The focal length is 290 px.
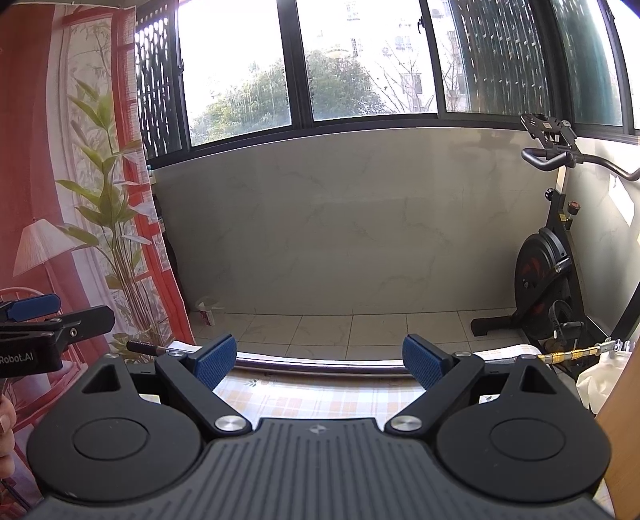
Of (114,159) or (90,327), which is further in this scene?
(114,159)

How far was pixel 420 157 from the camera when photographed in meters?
1.279

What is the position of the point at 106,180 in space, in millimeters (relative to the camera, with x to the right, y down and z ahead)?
(-708, -281, 791)

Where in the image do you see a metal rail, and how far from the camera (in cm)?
(320, 365), 58.5 cm

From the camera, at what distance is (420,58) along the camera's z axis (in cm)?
120.4

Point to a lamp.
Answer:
[45,245]

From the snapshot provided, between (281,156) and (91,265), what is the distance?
1009mm

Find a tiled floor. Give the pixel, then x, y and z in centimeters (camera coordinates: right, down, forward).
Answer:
[340,332], at (11.9, 35.7, 154.8)

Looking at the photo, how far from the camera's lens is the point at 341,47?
4.161 ft

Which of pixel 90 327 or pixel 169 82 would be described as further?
pixel 169 82

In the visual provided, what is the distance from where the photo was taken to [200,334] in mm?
1661

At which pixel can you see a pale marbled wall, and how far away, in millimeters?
[340, 220], 1485 millimeters

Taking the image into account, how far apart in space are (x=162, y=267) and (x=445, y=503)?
1.194m

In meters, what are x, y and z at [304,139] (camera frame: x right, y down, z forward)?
(-0.063, -0.607, 1.360)

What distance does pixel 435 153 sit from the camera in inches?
49.50

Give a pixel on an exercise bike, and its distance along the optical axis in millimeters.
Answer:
[547,263], 944 millimeters

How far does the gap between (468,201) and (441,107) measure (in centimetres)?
50.3

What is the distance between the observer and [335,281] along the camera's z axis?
162.1 cm

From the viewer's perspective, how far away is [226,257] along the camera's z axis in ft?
5.593

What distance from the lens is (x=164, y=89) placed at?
1.567 metres

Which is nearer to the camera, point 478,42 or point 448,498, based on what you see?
point 448,498

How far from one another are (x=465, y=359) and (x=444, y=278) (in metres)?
1.527
